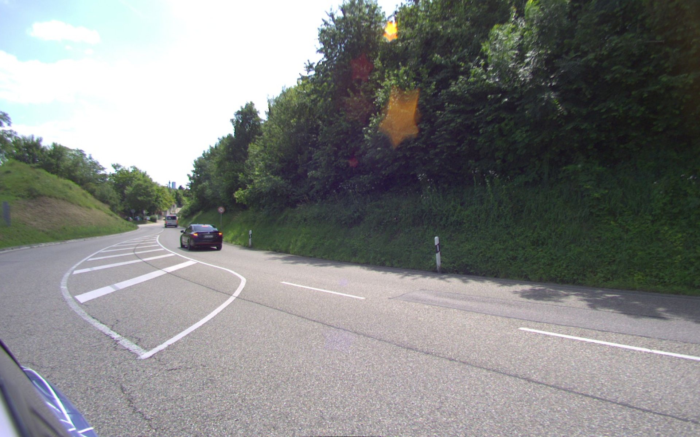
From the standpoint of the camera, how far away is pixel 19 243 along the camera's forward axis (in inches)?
912

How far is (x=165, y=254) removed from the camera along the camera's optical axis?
20.4m

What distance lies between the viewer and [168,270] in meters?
13.0

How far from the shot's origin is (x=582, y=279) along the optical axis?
9006 millimetres

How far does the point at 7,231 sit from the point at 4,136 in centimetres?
3769

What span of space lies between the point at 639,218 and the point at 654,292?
2404 millimetres

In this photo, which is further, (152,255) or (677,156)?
(152,255)

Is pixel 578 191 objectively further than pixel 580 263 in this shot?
Yes

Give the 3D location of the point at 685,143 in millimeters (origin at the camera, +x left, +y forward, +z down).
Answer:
(-9956, 10635, -2105)

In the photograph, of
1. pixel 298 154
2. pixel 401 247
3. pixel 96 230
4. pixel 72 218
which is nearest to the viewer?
pixel 401 247

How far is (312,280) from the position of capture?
1083 cm

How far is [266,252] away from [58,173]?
226 ft

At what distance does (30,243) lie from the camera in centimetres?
2437

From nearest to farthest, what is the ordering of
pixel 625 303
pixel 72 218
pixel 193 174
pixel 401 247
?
pixel 625 303
pixel 401 247
pixel 72 218
pixel 193 174

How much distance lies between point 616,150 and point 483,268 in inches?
201

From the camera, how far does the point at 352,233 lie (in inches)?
656

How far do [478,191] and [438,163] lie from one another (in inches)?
67.9

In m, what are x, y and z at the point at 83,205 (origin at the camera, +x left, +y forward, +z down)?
(34.32, 47.76, -1.43)

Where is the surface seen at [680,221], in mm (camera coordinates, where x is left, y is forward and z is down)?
(-8141, 8808, 103)

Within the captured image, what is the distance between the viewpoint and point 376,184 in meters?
16.6

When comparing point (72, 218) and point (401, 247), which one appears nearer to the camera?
point (401, 247)

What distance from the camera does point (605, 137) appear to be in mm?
10669

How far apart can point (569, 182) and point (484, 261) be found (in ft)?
12.0
